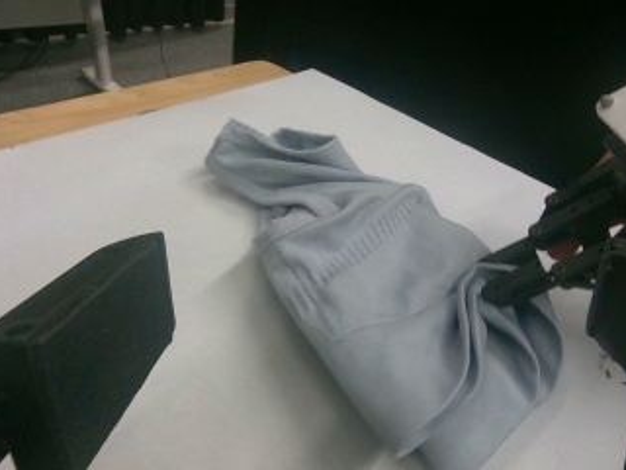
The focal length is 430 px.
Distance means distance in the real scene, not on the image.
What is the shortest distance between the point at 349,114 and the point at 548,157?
402mm

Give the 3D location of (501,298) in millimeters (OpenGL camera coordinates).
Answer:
(113, -38, -246)

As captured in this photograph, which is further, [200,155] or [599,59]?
[599,59]

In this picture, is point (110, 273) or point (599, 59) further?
point (599, 59)

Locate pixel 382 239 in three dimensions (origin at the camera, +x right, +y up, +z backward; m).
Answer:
(0.046, -0.003, -0.280)

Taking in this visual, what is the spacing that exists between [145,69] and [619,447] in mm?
2145

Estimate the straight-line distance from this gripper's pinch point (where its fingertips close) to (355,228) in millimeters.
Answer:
167

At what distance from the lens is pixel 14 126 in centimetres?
43.7

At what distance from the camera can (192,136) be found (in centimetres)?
44.0

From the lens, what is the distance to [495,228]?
40.7cm

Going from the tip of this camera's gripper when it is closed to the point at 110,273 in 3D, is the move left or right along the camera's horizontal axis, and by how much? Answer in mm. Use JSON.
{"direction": "left", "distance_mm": 51}

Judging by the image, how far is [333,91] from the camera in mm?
583

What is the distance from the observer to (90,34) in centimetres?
159.6

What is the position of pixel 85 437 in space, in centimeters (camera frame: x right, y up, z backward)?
(-3.5, -3.2, -6.8)

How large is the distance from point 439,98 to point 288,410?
0.76 m

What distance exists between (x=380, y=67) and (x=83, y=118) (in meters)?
0.69

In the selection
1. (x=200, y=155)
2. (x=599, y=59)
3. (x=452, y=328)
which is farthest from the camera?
(x=599, y=59)

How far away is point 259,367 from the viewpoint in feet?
0.85

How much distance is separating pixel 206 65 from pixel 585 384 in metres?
2.16

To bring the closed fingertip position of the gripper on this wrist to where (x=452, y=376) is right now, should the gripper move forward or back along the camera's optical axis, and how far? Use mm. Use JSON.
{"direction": "forward", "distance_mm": 101}

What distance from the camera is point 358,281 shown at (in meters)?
0.26

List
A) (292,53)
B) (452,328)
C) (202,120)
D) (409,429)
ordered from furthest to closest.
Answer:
(292,53)
(202,120)
(452,328)
(409,429)

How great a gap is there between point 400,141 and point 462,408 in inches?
13.92

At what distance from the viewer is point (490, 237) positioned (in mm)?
393

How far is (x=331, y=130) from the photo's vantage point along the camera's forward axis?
496mm

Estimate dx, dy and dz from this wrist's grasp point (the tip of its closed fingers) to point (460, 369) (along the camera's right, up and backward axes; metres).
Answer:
(0.060, -0.062, -0.104)

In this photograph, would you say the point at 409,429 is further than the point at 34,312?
Yes
